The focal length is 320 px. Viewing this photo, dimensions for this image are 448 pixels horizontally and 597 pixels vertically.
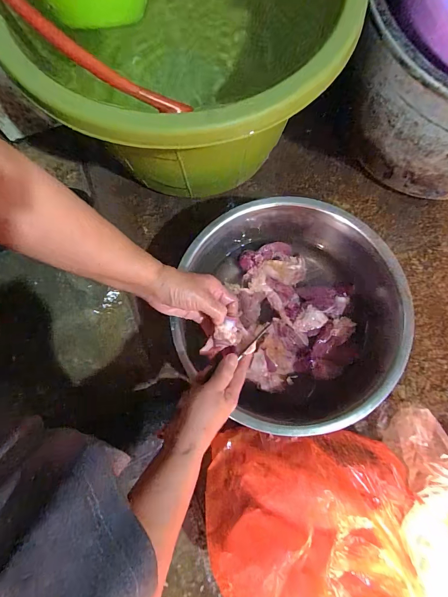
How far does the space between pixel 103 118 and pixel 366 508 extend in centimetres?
60.1

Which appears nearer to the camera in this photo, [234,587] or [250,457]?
[234,587]

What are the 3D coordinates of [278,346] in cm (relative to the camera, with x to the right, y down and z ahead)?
(9.8, 8.6, 57.3)

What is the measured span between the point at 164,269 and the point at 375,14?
1.466 ft

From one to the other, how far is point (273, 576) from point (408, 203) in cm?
66.6

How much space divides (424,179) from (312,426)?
0.486 meters

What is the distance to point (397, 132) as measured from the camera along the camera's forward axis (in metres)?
0.532

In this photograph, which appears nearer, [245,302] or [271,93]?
[271,93]

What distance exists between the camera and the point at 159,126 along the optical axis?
0.372 metres

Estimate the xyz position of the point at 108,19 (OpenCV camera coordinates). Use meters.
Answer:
(-0.134, -0.321, 0.369)

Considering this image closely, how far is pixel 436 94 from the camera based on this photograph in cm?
41.2

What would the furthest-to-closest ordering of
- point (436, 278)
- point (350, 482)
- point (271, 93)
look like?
point (436, 278)
point (350, 482)
point (271, 93)

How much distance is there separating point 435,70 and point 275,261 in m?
0.338

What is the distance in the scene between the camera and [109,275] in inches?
14.45

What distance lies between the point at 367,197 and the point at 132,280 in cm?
53.4

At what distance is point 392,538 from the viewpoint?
441 millimetres

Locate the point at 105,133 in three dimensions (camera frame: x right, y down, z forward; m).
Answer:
(-0.142, -0.197, 0.381)

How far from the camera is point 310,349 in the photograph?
55.7 cm

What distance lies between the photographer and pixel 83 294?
0.593m

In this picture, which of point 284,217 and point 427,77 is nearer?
point 427,77

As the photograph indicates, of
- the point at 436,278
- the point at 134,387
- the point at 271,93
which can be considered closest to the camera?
the point at 271,93

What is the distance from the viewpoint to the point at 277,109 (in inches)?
14.73

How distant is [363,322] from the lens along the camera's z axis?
1.858ft
